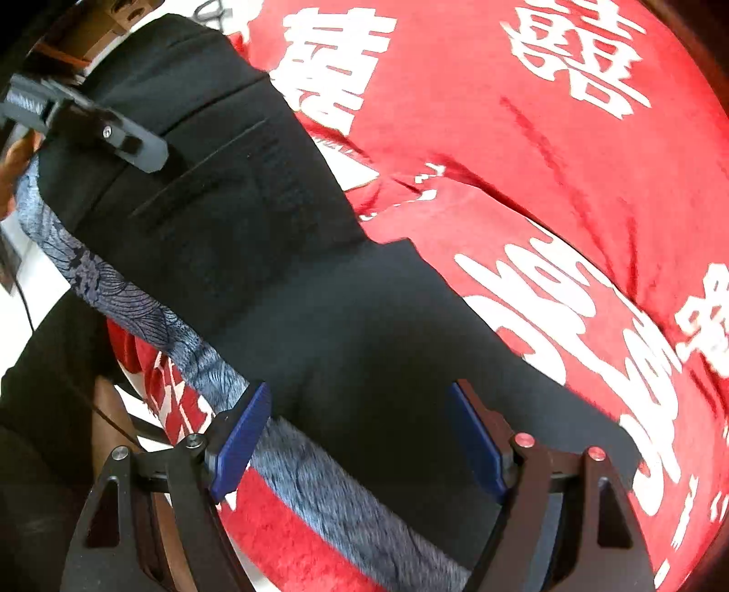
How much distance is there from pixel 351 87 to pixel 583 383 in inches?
23.66

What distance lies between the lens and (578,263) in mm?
313

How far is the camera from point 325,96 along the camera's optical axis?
1.509ft

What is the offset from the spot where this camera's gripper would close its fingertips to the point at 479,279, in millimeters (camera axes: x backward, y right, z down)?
(-147, 128, -69)

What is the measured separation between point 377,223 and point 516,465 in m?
0.35

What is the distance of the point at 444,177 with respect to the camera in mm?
421

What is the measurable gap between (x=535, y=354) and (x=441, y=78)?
0.43 metres

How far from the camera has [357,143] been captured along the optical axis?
47.9cm

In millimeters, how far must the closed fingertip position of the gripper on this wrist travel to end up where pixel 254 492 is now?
144

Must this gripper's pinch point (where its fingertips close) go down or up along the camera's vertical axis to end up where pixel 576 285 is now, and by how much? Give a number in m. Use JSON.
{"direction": "up", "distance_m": 0.069}

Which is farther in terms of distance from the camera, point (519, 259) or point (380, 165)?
point (380, 165)

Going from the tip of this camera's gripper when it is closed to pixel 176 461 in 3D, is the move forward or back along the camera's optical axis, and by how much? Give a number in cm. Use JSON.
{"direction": "back", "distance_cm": 7.0}

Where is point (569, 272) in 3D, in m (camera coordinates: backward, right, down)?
(-0.304, 0.294, -0.053)

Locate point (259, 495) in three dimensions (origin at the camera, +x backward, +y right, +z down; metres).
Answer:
(-0.173, -0.077, 0.145)

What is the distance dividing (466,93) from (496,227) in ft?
0.74

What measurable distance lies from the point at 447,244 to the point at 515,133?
0.21 m

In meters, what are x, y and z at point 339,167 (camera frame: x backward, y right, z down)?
(-0.444, -0.032, -0.250)

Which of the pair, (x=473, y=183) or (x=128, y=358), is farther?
(x=473, y=183)

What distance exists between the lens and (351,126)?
0.46m

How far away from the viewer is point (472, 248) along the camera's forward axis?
31.7 cm

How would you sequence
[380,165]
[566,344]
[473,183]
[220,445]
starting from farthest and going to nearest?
[380,165] > [473,183] > [566,344] > [220,445]

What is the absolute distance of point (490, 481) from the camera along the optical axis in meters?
0.06

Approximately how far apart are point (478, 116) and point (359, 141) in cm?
23.8

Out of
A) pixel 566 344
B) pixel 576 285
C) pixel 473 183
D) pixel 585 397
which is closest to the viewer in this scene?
pixel 585 397

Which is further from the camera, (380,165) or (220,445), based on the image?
(380,165)

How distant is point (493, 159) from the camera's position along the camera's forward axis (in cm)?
34.1

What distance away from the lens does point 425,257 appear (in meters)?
0.30
